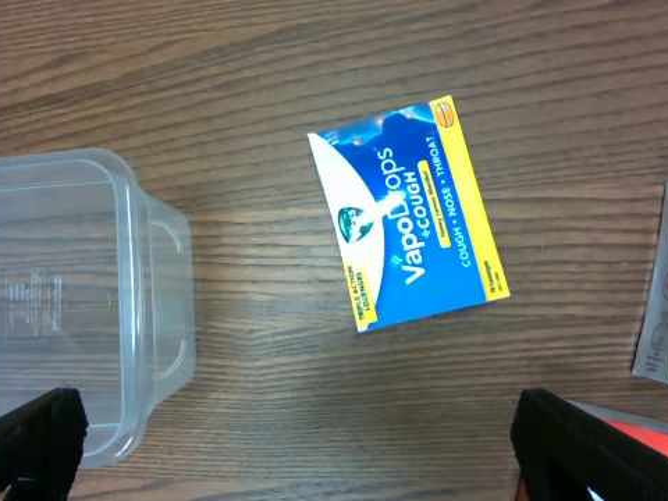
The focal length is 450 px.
From where the picture was taken, the spot at column 298, row 451 is about 26.6 cm away.
The camera sees the spot at column 183, row 219 at a depth of 26.9 cm.
The depth of the spot at column 262, row 348 is 27.2 cm.
